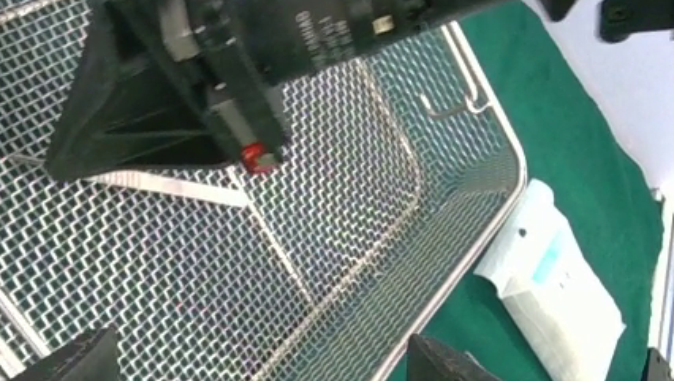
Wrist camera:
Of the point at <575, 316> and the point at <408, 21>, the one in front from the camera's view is the point at <408, 21>.
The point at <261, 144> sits 24.8 centimeters from the camera.
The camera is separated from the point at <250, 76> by 21.2 centimeters.
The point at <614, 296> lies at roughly 66.4 centimeters from the camera.
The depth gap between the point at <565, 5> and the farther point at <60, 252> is 4.5 centimeters.
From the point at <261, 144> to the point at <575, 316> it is 36.2 centimeters.
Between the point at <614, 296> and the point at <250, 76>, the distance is 55.2 centimeters.
